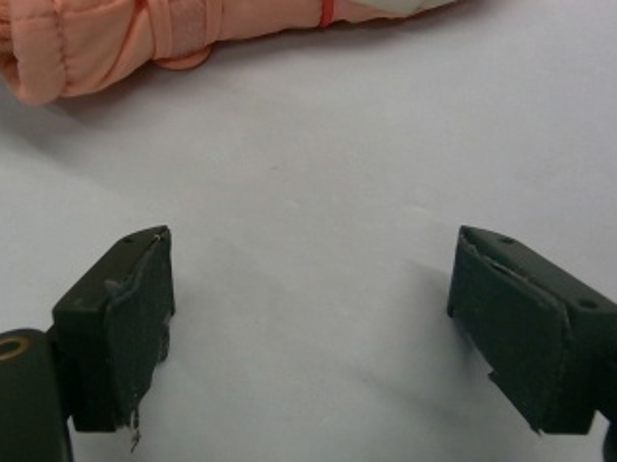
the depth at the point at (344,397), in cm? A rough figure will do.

10

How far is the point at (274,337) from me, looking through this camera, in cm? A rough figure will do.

11

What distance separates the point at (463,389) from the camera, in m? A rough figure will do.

0.11

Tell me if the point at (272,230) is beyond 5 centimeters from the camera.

yes

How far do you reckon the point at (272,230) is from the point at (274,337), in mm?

31

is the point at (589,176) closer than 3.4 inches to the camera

no

